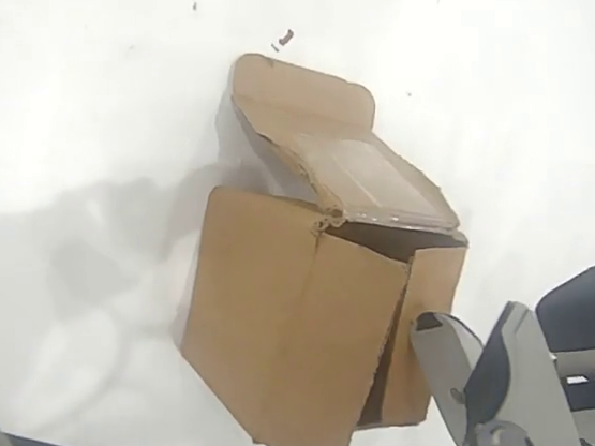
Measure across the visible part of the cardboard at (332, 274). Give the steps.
Physical size ≈ 10.6 cm
Edge pixels: (200, 248), (452, 298)
Size in the image = √((452 − 200)² + (298 − 248)²) = 257 px
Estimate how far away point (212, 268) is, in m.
0.225
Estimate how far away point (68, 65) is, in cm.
19.2
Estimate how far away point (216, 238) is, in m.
0.223
